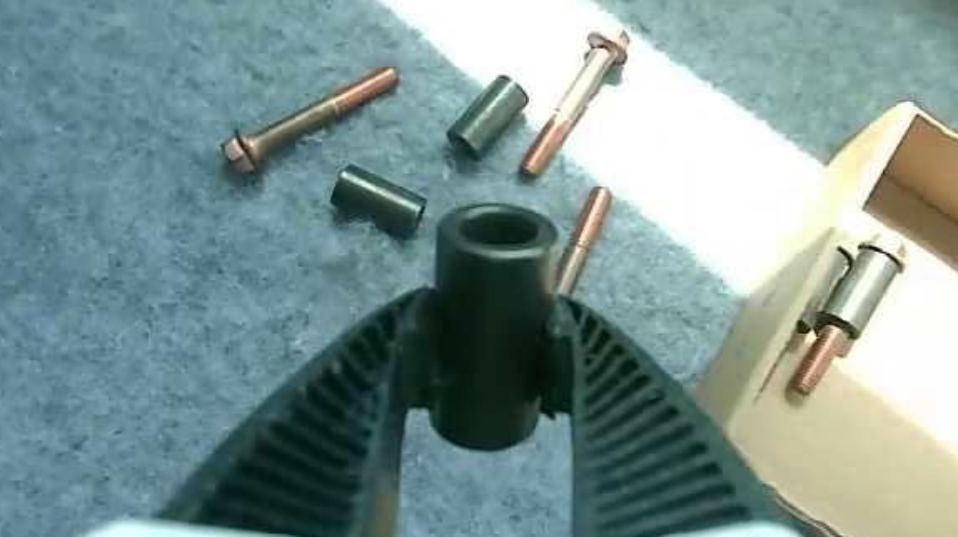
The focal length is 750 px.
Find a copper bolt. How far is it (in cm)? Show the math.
Pixel: (244, 149)
Endpoints: (228, 161), (385, 67)
Span in the image = sqrt((385 - 228)^2 + (161 - 67)^2) = 183 px
True span: about 7.2 cm
Depth = focal length * true span / span in the image = 750 * 7.2 / 183 = 29.5 cm
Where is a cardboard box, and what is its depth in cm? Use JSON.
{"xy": [907, 461], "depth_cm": 29.7}
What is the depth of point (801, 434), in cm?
29.5
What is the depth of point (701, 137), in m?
0.327
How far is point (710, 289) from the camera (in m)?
0.308
